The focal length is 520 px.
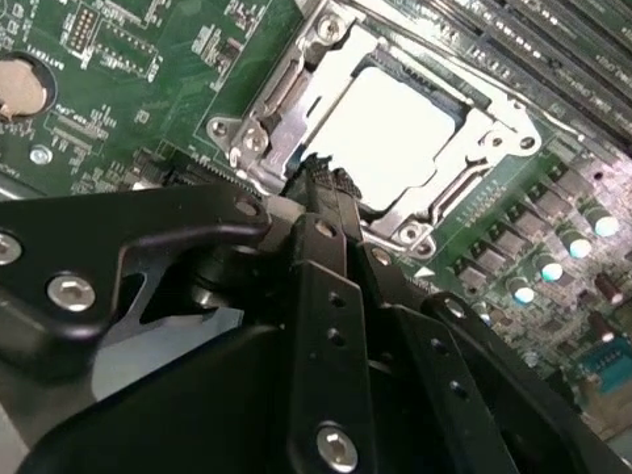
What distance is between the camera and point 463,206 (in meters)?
0.20

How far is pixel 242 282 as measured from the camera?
110 mm

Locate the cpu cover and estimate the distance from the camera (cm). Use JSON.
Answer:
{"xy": [314, 40], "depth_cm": 16.1}

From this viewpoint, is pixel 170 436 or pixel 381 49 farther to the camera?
pixel 381 49

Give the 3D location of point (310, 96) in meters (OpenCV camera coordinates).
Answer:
(-0.002, -0.046, 0.170)

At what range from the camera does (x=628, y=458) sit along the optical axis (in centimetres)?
22.6

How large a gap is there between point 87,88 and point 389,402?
0.15m

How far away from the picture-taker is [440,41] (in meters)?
0.17

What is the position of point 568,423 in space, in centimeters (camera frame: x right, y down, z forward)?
(4.5, 3.3, 9.7)

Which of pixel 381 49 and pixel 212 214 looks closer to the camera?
pixel 212 214

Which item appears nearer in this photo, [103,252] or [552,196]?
[103,252]

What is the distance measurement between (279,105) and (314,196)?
4.7cm

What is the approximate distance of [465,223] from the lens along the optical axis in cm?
20.8

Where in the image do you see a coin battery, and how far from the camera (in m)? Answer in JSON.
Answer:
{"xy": [17, 86], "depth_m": 0.168}

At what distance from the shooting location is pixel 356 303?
0.10 metres

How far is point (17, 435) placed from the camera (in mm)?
60

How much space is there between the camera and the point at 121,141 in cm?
18.7

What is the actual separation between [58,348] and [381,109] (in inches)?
5.24

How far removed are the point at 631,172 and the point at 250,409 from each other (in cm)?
18.2
